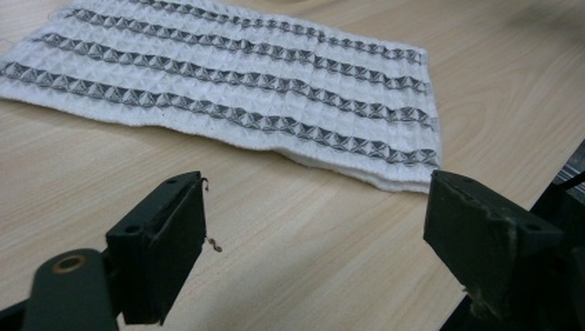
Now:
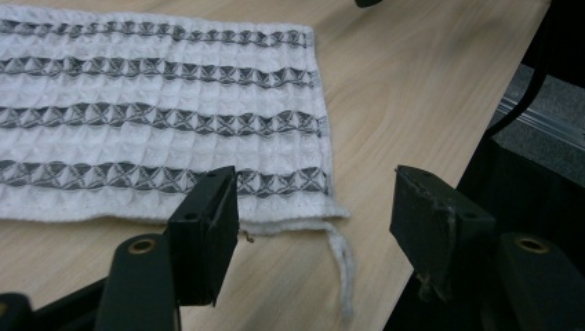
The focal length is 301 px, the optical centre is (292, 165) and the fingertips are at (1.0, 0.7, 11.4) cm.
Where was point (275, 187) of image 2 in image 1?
[399, 158]
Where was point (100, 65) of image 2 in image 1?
[264, 49]
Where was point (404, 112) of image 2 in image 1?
[500, 128]
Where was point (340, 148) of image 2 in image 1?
[445, 144]
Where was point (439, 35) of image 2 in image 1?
[532, 75]
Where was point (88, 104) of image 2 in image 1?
[260, 74]
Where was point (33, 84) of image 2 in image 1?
[218, 54]
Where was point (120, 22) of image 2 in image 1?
[279, 22]
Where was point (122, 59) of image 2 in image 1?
[281, 48]
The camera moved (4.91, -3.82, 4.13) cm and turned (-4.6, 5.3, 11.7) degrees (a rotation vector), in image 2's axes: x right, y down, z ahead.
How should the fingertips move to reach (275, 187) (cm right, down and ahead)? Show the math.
Match in image 1: (399, 158)
Lens distortion: small
Corrected for the turn = (399, 158) rotated by (4.6, -5.3, -11.7) degrees = (363, 116)
Shift in x = 363 - 275 = 88 px
Pixels from centre = 363 - 292 = 71 px
Depth = (focal length * move right - pixels from centre * move ahead) / shift = (301 * 4.91 - 71 * 4.13) / 88 = (1477.91 - 293.23) / 88 = 1184.68 / 88 = 13.5 cm
Right of the camera = (x - centre x) * depth / focal length = (275 - 292) * 13.5 / 301 = -0.8 cm
Down from the camera = (y - centre y) * depth / focal length = (187 - 165) * 13.5 / 301 = 1.0 cm
Offset = (right, down, depth) - fingertips = (-0.8, 1.0, 13.5) - (1.0, 0.7, 11.4) = (-1.8, 0.3, 2.1) cm
Between the fingers? no
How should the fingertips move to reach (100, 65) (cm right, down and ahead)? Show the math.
Match in image 1: (264, 49)
Lens distortion: small
Corrected for the turn = (264, 49) rotated by (4.6, -5.3, -11.7) degrees = (207, 30)
Shift in x = 207 - 100 = 107 px
Pixels from centre = 207 - 292 = -85 px
Depth = (focal length * move right - pixels from centre * move ahead) / shift = (301 * 4.91 - (-85) * 4.13) / 107 = (1477.91 - (-351.05)) / 107 = 1828.96 / 107 = 17.1 cm
Right of the camera: about -11.1 cm
Down from the camera: about -5.8 cm
Offset = (right, down, depth) - fingertips = (-11.1, -5.8, 17.1) - (1.0, 0.7, 11.4) = (-12.1, -6.5, 5.7) cm
Between the fingers? no
